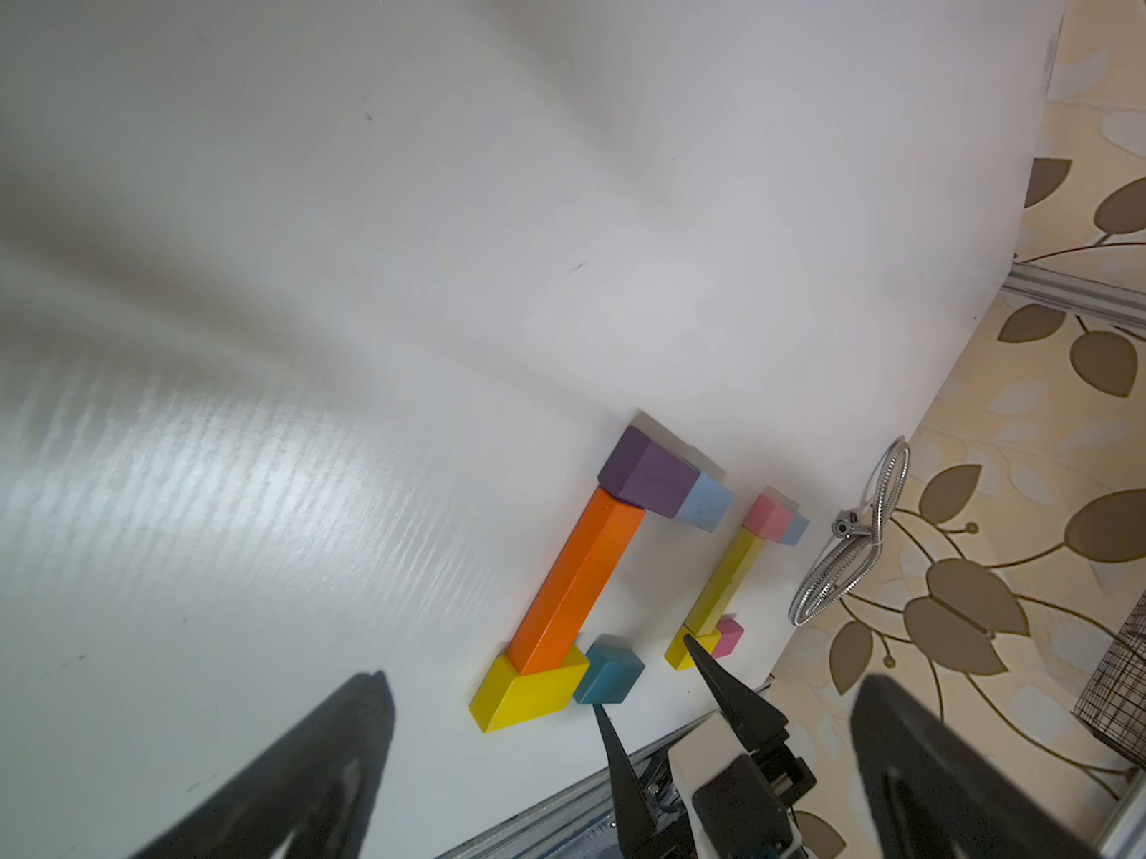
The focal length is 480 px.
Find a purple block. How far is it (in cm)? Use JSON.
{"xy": [649, 468], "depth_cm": 22.3}
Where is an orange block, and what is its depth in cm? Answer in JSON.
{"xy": [578, 580], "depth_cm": 22.6}
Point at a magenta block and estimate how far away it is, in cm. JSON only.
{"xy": [729, 635], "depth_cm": 44.3}
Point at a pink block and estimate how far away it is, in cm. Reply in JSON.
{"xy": [766, 512], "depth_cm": 37.6}
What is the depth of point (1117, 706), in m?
0.575
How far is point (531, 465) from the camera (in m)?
0.190
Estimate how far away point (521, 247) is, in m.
0.146
